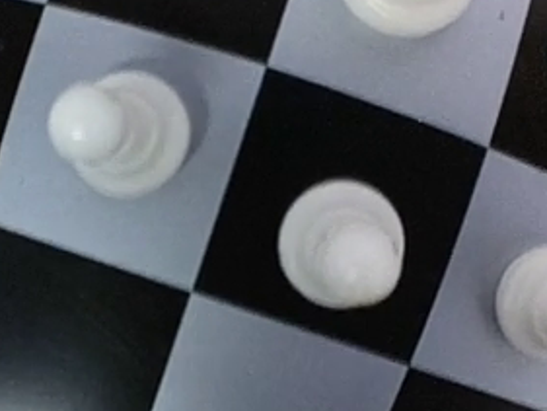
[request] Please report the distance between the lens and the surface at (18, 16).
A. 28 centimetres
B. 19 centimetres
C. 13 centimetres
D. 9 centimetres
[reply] D. 9 centimetres
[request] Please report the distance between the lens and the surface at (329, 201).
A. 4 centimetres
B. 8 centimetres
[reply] B. 8 centimetres
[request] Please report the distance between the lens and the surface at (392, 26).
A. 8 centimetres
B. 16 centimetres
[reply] A. 8 centimetres
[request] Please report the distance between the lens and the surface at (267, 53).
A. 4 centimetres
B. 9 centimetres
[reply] B. 9 centimetres
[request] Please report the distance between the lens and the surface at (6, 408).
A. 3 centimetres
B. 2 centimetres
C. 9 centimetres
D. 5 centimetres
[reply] C. 9 centimetres
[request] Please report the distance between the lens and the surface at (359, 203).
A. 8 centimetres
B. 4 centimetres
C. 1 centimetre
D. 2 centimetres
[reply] A. 8 centimetres
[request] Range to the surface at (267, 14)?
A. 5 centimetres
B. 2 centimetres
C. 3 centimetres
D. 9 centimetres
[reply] D. 9 centimetres
